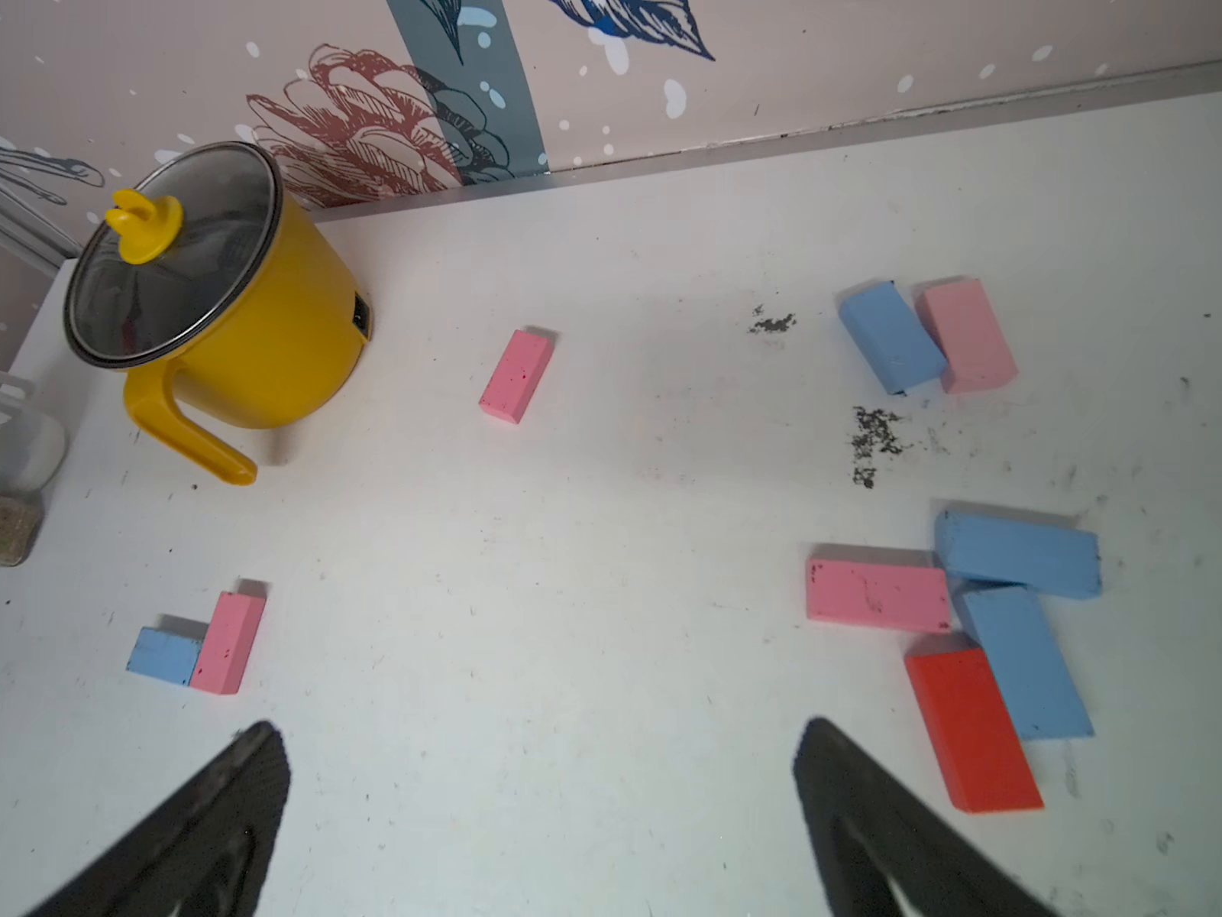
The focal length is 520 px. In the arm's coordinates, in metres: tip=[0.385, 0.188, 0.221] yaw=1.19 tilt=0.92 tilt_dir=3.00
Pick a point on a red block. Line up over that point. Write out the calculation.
Red block: at (969, 724)
Where the gripper would land: (654, 718)
Gap right in the image ~ 0.141 m
Gap up in the image ~ 0.000 m
Image right, in the arm's axes = (cos(yaw), sin(yaw)) = (cos(1.19), sin(1.19)) = (0.372, 0.928)
Image up, in the arm's axes = (-sin(yaw), cos(yaw)) = (-0.928, 0.372)
Move = gap right * image right + gap up * image up = 0.141 * (0.372, 0.928) + 0.000 * (-0.928, 0.372) = (0.052, 0.131) m
Target = tip + move = (0.385, 0.188) + (0.052, 0.131) = (0.437, 0.319) m
Distance to move = sqrt(0.052**2 + 0.131**2) = 0.141 m
Lined up before the move (within 0.02 m)? 0.141 >= 0.02, so no
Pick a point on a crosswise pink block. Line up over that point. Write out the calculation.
Crosswise pink block: at (888, 597)
Where the gripper would land: (654, 718)
Gap right in the image ~ 0.120 m
Gap up in the image ~ 0.053 m
Image right, in the arm's axes = (cos(yaw), sin(yaw)) = (cos(1.19), sin(1.19)) = (0.372, 0.928)
Image up, in the arm's axes = (-sin(yaw), cos(yaw)) = (-0.928, 0.372)
Move = gap right * image right + gap up * image up = 0.120 * (0.372, 0.928) + 0.053 * (-0.928, 0.372) = (-0.005, 0.131) m
Target = tip + move = (0.385, 0.188) + (-0.005, 0.131) = (0.380, 0.319) m
Distance to move = sqrt((-0.005)**2 + 0.131**2) = 0.131 m
Lined up before the move (within 0.02 m)? 0.131 >= 0.02, so no
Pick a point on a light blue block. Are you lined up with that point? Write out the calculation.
Light blue block: at (1000, 616)
Where the gripper would land: (654, 718)
Gap right in the image ~ 0.164 m
Gap up in the image ~ 0.044 m
Image right, in the arm's axes = (cos(yaw), sin(yaw)) = (cos(1.19), sin(1.19)) = (0.372, 0.928)
Image up, in the arm's axes = (-sin(yaw), cos(yaw)) = (-0.928, 0.372)
Move = gap right * image right + gap up * image up = 0.164 * (0.372, 0.928) + 0.044 * (-0.928, 0.372) = (0.020, 0.169) m
Target = tip + move = (0.385, 0.188) + (0.020, 0.169) = (0.405, 0.357) m
Distance to move = sqrt(0.020**2 + 0.169**2) = 0.170 m
Lined up (within 0.02 m)? 0.170 >= 0.02, so no
